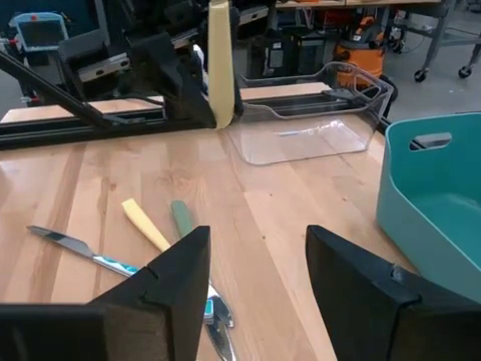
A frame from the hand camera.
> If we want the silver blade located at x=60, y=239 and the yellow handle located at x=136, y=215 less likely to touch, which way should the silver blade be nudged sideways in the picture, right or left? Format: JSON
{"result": "left"}
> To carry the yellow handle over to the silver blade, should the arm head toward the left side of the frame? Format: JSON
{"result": "yes"}
